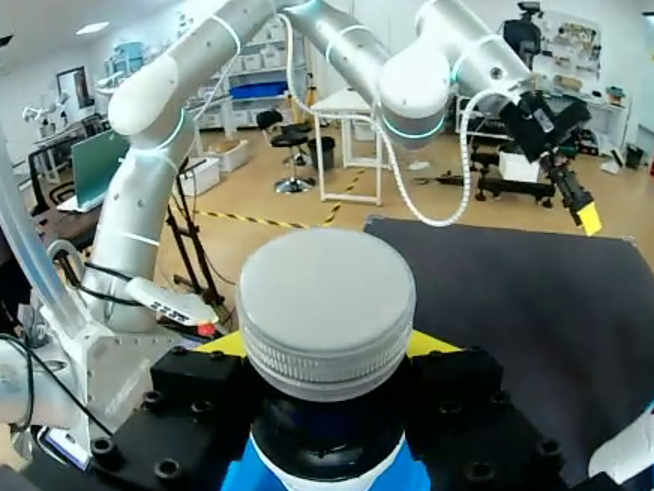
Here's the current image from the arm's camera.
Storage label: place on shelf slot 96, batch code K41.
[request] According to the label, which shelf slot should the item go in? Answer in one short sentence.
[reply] The item should go in shelf slot 96.
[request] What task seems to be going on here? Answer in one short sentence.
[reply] A robot gripper is holding a capped container, perhaps to open or move it.
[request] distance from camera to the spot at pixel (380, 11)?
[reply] The depth is 3.18 meters.
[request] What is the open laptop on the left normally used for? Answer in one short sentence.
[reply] A laptop is normally used for computing tasks such as running programs and typing.
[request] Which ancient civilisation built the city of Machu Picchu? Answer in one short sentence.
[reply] Machu Picchu was built by the Inca.
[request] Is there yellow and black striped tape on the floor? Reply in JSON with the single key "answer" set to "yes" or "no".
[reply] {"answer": "yes"}
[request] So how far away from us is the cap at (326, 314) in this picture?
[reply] I'd estimate 0.07 meters.
